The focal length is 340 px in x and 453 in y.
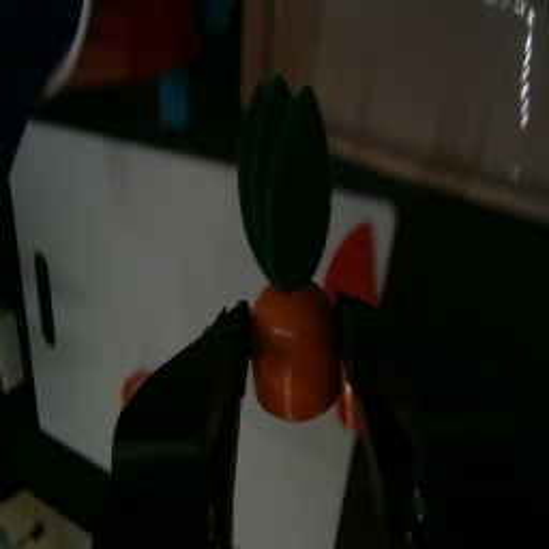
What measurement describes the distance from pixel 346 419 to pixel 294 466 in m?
0.058

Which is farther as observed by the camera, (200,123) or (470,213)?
(200,123)

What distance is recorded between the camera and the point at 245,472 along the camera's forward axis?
0.289 meters

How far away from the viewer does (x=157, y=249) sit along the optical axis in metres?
0.274

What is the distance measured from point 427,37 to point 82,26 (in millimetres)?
160

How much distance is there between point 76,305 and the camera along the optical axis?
0.331 meters

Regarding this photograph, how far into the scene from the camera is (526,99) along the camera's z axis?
163mm

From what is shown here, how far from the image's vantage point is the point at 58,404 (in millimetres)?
380

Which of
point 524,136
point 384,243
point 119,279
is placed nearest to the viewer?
point 524,136

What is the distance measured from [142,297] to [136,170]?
0.081 metres

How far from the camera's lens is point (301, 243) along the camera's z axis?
0.127m

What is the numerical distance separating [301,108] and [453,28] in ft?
0.359

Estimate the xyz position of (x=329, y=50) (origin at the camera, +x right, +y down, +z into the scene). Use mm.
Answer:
(31, -96, 193)

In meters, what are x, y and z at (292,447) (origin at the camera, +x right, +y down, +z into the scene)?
(0.013, 0.102, 0.262)

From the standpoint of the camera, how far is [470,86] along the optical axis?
0.561 feet

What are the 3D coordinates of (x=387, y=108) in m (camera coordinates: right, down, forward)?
(0.062, -0.069, 0.187)

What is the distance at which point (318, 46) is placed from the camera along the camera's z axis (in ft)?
0.640

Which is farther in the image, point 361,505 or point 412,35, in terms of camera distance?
point 361,505

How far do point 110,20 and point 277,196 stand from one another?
0.276 ft

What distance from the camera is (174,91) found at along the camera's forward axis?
237 mm

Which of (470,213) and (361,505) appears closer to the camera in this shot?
(470,213)

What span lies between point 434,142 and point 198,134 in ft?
0.501

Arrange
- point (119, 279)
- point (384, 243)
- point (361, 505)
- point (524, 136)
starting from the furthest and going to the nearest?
1. point (119, 279)
2. point (361, 505)
3. point (384, 243)
4. point (524, 136)
